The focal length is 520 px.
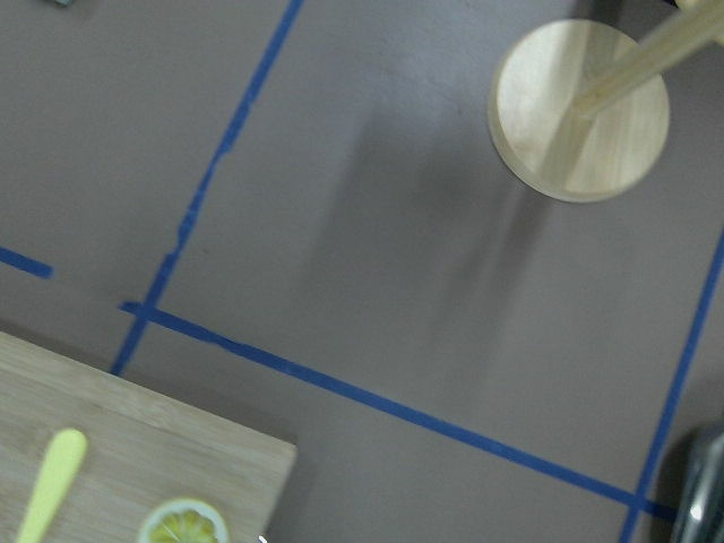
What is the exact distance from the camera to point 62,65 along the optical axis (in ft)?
1.262

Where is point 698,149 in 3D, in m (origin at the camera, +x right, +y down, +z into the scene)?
(0.279, -0.100, 0.434)

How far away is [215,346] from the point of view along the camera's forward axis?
37.8cm

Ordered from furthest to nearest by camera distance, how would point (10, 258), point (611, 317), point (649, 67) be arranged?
1. point (611, 317)
2. point (10, 258)
3. point (649, 67)

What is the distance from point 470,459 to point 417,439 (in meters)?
0.042

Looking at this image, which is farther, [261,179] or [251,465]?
[261,179]

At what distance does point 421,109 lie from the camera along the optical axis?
41.1cm

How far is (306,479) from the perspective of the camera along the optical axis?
1.234 ft

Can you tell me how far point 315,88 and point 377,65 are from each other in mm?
53

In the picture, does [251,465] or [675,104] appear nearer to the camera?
[251,465]

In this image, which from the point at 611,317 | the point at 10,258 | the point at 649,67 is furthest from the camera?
the point at 611,317

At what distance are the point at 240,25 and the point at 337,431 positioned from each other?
316 mm

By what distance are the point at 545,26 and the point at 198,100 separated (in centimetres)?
28.0

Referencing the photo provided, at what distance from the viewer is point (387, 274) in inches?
15.59

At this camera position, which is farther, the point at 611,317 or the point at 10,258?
the point at 611,317

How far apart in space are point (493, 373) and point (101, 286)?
0.295 m

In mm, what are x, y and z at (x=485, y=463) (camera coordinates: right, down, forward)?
(92, 145, 391)

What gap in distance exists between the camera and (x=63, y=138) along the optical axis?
380 millimetres

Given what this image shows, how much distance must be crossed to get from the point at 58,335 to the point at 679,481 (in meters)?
0.477

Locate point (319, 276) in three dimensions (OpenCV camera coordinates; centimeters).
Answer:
(-3.3, 0.5, 39.0)

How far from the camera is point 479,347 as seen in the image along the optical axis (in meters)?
0.398

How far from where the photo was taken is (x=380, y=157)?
0.404m

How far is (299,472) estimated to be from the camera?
1.233 feet
